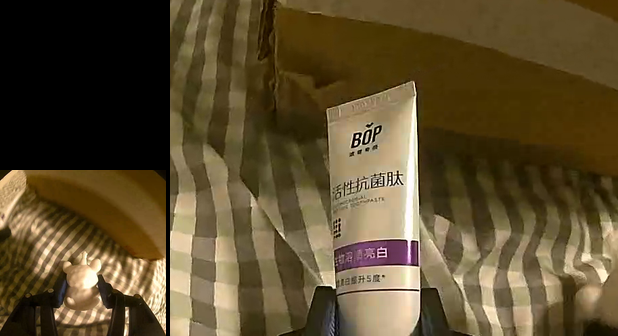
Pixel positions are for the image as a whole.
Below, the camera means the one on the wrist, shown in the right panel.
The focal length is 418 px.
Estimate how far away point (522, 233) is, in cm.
18.3
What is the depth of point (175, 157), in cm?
16.4
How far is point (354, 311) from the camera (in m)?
0.105
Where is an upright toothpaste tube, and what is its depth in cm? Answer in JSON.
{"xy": [375, 206], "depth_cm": 10.7}
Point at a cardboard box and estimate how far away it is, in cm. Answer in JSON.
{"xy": [492, 17], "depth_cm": 11.6}
